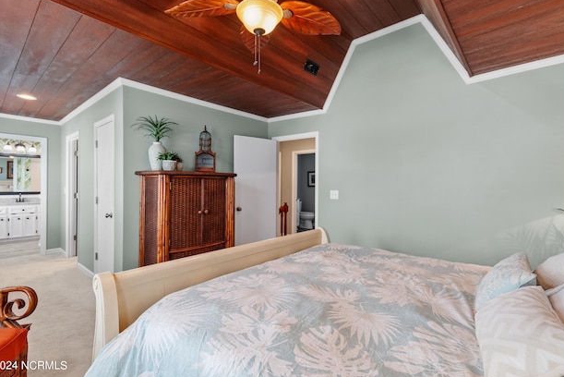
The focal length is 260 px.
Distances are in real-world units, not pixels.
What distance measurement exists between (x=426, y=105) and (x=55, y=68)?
12.1 feet

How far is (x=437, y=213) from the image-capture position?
2693 millimetres

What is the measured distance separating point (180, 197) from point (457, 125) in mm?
2826

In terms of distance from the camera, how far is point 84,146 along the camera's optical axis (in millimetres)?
3730

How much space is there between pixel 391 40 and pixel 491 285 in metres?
2.76

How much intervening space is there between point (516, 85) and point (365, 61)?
1474 millimetres

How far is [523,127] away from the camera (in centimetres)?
229

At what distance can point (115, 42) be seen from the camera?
201cm

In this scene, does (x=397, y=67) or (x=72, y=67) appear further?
(x=397, y=67)

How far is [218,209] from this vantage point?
2982 millimetres

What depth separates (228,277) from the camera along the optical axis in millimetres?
1437

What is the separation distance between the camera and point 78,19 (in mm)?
1742

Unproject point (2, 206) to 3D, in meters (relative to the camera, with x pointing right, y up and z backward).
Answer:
(-5.86, -0.38, -5.48)

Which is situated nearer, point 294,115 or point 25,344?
point 25,344

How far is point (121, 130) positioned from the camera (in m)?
2.77

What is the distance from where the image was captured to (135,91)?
2825 millimetres

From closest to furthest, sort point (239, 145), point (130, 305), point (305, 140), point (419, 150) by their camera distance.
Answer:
point (130, 305)
point (419, 150)
point (239, 145)
point (305, 140)

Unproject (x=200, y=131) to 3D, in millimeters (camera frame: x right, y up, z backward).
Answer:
(-1062, 741, -3425)

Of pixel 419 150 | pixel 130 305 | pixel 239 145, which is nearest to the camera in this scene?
pixel 130 305

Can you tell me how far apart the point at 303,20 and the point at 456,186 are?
82.0 inches

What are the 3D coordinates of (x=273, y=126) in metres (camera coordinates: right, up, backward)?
(-0.14, 1.01, -4.26)

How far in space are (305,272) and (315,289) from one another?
0.27 meters

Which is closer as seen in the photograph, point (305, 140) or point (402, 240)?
point (402, 240)
